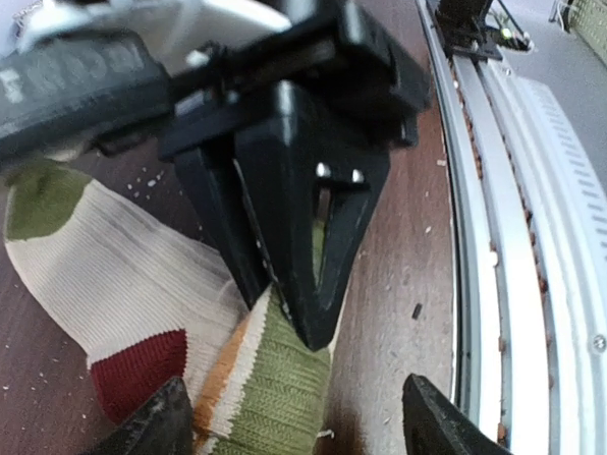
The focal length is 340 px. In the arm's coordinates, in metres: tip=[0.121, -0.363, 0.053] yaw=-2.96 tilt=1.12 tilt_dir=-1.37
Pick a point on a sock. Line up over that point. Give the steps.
Sock: at (145, 296)
Where the gripper would land: (296, 396)
Offset right in the picture ~ -0.076 m
Offset up in the picture ~ 0.050 m
Picture right, in the arm's axes = (cos(yaw), sin(yaw)) = (cos(-2.96), sin(-2.96)) = (-0.984, -0.181)
Picture up, in the arm's axes = (-sin(yaw), cos(yaw)) = (0.181, -0.984)
Move = offset right * picture right + offset up * picture up = -0.076 * (-0.984, -0.181) + 0.050 * (0.181, -0.984) = (0.084, -0.035) m
Target = tip + move = (0.121, -0.363) + (0.084, -0.035) = (0.205, -0.398) m
Distance to move = sqrt(0.084**2 + (-0.035)**2) = 0.091 m
Already lined up (within 0.02 m)? 0.091 >= 0.02, so no
